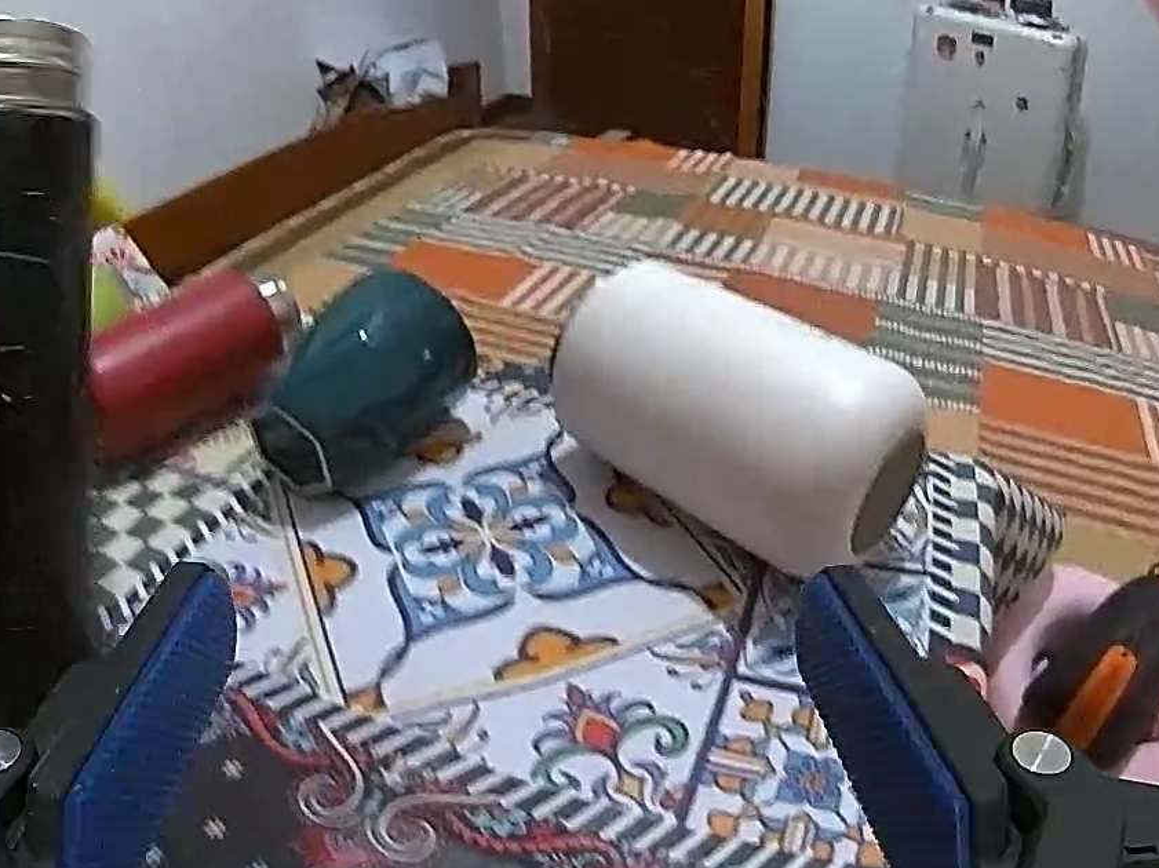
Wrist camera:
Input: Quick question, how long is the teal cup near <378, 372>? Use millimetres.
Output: Around 102 mm long.
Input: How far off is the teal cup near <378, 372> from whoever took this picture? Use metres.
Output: The teal cup near <378, 372> sits about 0.342 m away.
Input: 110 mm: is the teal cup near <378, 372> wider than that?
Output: no
